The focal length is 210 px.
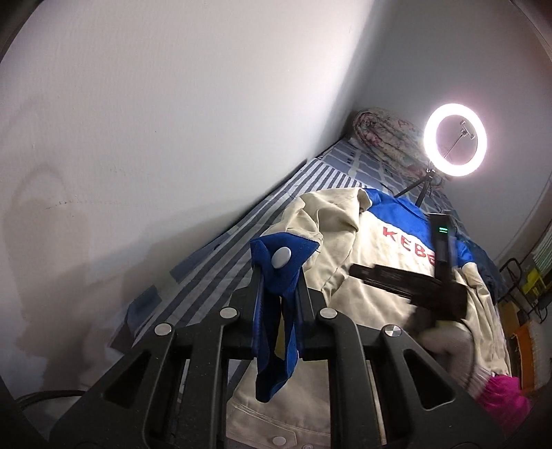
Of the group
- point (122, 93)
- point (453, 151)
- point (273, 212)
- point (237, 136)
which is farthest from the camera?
point (453, 151)

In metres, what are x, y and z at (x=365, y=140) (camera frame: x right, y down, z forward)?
(0.564, -0.497, 1.181)

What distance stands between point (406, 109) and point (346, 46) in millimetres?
1326

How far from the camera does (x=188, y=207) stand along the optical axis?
0.25m

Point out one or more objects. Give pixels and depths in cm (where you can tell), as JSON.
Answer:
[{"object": "pink cloth", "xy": [504, 401]}, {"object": "rolled quilt", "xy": [390, 138], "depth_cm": 110.8}, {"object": "tripod", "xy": [426, 182], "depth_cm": 65.3}, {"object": "white wall", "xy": [173, 138], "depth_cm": 16.7}, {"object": "beige jacket", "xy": [368, 302], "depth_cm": 31.1}]

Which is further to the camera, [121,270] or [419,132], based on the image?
[419,132]

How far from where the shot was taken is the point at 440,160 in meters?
0.58

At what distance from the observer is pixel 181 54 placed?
114mm

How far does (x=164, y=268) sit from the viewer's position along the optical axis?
0.26 meters

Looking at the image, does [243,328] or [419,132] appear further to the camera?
[419,132]

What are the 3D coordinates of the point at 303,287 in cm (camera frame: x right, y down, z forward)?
(1.3, 3.1, 9.4)

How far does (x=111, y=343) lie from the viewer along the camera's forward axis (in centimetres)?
18.6

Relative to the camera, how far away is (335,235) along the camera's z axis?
0.38m

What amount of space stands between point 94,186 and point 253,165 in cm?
28.0

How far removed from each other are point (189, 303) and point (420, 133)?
1.43 metres

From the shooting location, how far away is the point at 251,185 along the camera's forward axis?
403 millimetres

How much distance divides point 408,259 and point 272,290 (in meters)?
0.47

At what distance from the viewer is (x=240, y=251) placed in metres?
0.32
